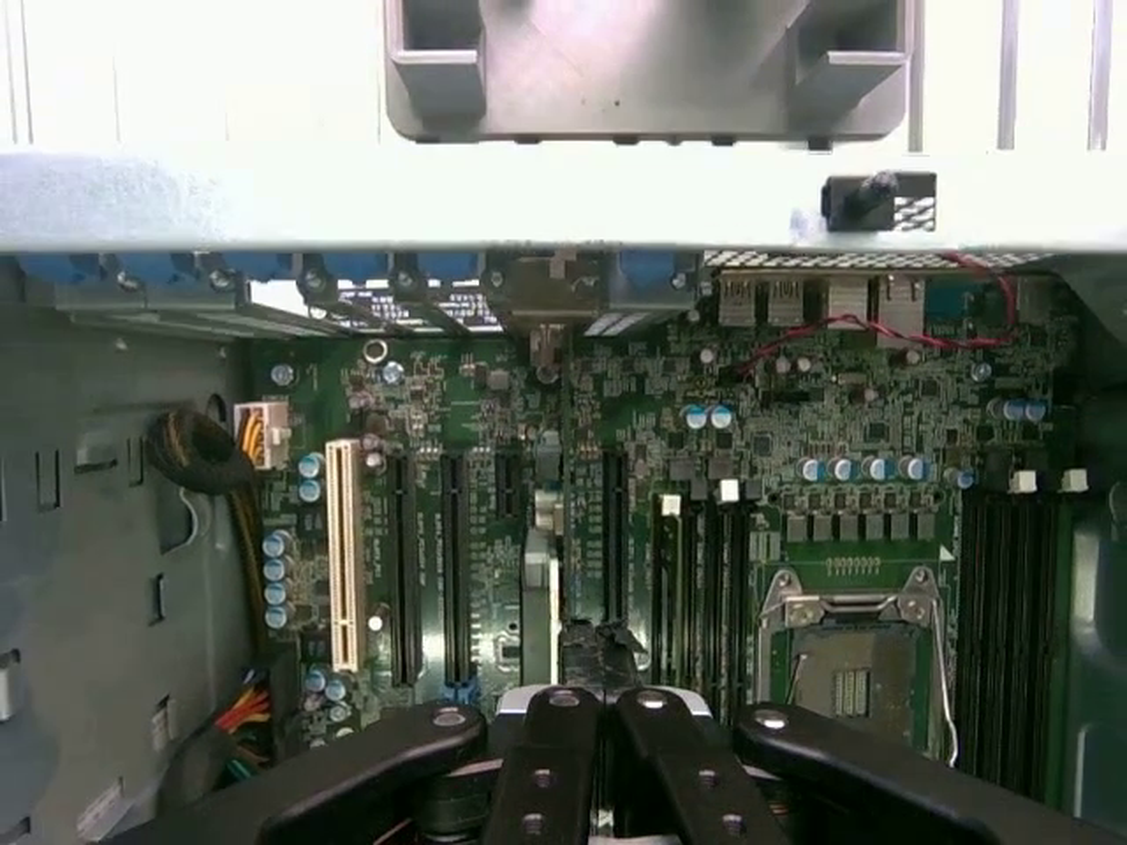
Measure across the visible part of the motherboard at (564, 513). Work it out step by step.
True size ~ 27.5 cm
Edges: (263, 511), (964, 516)
Apparent size = sqrt((964 - 263)**2 + (516 - 511)**2) = 701 px
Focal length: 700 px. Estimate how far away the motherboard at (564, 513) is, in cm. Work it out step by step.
Depth = focal length * true size / apparent size = 700 * 27.5 / 701 = 27.5 cm
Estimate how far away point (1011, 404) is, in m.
0.27
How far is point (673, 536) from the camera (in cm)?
25.5
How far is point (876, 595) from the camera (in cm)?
27.3
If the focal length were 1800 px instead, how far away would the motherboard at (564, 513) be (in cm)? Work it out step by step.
Depth = focal length * true size / apparent size = 1800 * 27.5 / 701 = 70.6 cm
